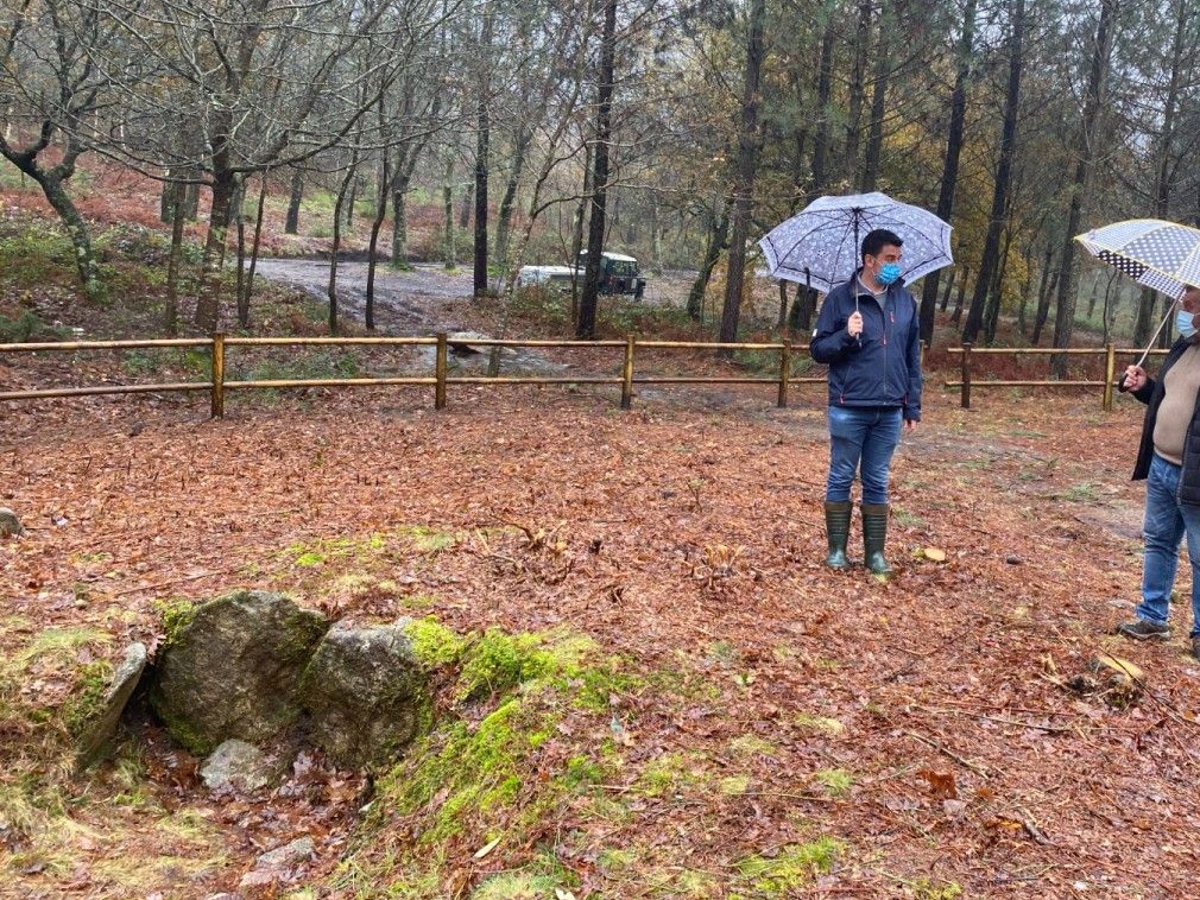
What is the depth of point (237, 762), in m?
3.78
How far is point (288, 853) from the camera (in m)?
3.14
